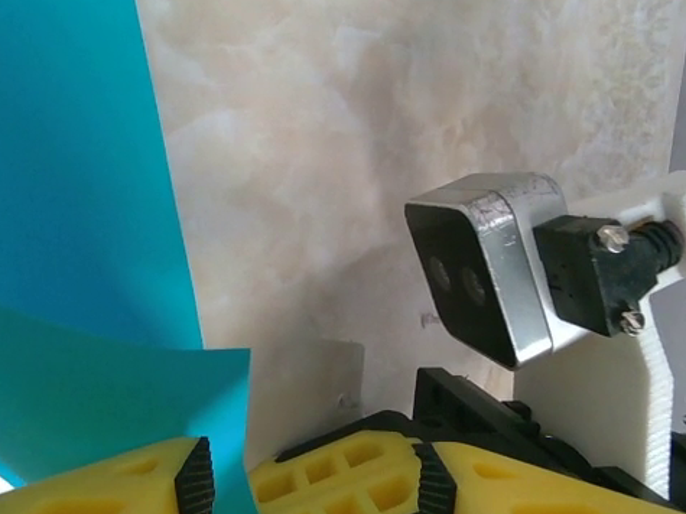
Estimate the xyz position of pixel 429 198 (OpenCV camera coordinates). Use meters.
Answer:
(0.022, -0.015, 0.145)

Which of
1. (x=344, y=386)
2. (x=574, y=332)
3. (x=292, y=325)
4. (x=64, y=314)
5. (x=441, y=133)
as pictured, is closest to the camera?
(x=64, y=314)

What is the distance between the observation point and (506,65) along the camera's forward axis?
0.238 m

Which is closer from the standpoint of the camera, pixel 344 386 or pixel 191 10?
pixel 191 10

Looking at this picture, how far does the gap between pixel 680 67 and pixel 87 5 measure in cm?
56.3

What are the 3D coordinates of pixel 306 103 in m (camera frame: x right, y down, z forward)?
(-0.009, -0.040, 0.147)

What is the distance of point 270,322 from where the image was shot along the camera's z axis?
0.148 metres

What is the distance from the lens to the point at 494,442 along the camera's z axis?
0.141m

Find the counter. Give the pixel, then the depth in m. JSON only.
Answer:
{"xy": [337, 126], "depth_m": 0.158}

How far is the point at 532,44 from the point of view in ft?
0.837

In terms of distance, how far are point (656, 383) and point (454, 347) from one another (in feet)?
0.378

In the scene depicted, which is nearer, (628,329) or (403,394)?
(628,329)

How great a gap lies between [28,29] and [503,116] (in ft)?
0.639

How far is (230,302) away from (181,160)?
1.43 inches

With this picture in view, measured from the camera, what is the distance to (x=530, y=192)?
0.406 ft

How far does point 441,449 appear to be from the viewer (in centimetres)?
8.7

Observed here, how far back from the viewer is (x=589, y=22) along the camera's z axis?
31.3cm

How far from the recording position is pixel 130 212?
11.0cm
